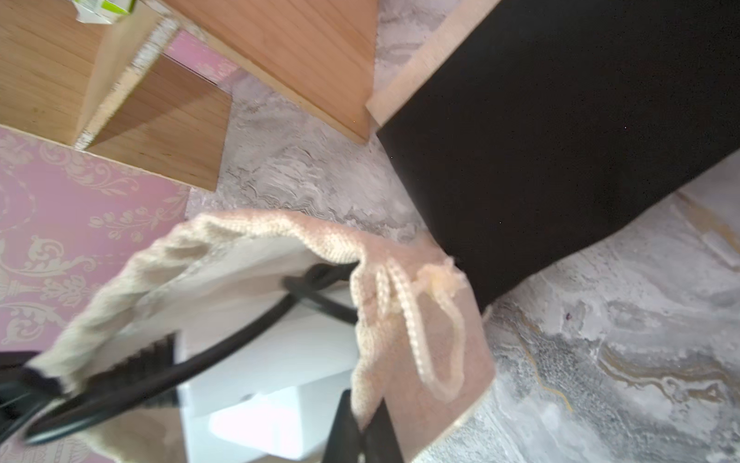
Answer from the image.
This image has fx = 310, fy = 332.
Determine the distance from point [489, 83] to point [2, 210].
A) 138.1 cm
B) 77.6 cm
B)
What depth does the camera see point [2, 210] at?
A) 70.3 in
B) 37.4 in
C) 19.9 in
C)
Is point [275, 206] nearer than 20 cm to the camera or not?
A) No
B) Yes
A)
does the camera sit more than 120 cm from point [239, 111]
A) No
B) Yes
A)
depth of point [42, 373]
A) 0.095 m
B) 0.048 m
A)
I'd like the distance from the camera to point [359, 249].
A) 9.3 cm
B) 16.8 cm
A)
